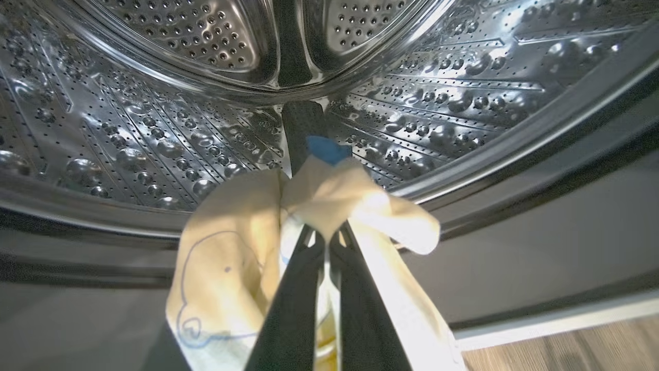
Find the depth of the spot at (266, 18). Use m.
Answer: 0.302
what depth is the spot at (357, 75) at
Use m.
Answer: 0.359
Quick one: the spot at (471, 47) nearer the lens than the spot at (597, 180)?
Answer: no
